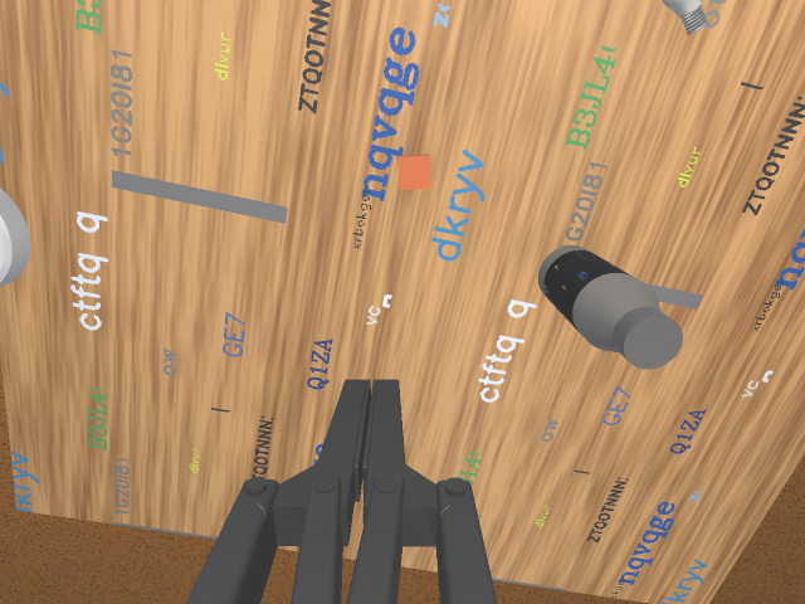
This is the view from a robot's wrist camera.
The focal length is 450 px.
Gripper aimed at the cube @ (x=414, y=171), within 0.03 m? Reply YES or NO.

NO

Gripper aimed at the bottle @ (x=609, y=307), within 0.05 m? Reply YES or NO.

NO

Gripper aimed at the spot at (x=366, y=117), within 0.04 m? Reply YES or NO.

NO

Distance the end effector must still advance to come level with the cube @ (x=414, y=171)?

175 mm

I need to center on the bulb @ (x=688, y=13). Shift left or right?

Right

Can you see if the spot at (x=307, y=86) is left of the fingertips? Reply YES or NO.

YES

